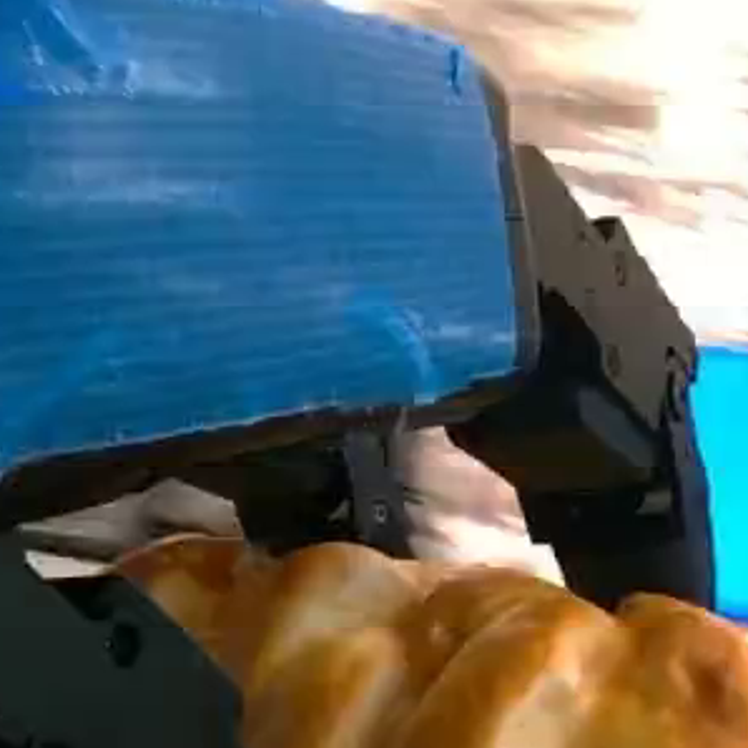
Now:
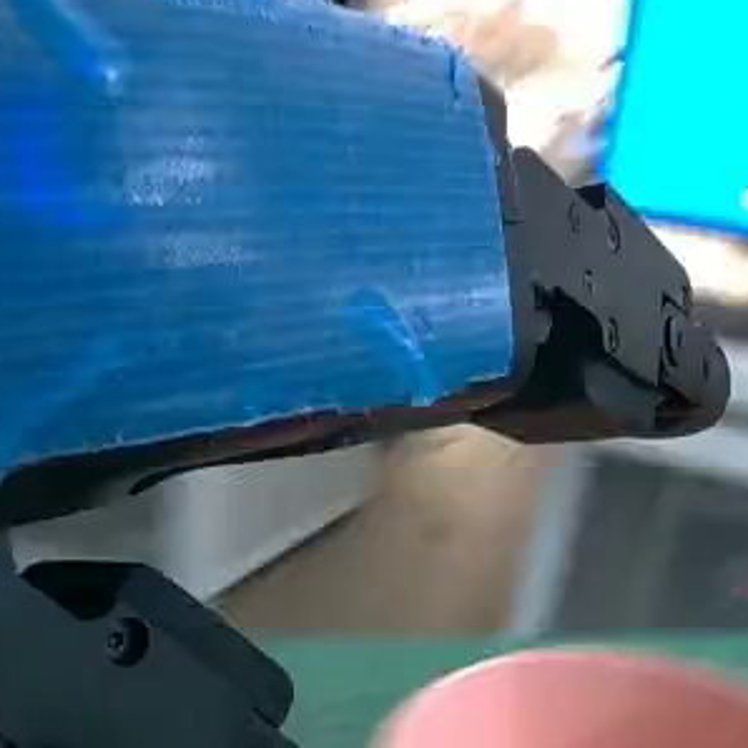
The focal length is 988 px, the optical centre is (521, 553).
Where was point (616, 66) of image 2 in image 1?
hidden
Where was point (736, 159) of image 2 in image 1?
out of view
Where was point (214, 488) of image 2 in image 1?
out of view
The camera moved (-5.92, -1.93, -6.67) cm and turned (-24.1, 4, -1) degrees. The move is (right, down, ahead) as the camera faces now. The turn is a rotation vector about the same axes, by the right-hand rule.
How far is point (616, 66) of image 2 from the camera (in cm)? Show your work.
Same point in image 1: hidden, so can't triangulate
Estimated depth ≈ 112.8 cm
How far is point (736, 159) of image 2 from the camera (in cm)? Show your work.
Same point in image 1: out of view, so can't triangulate
Estimated depth ≈ 113.9 cm
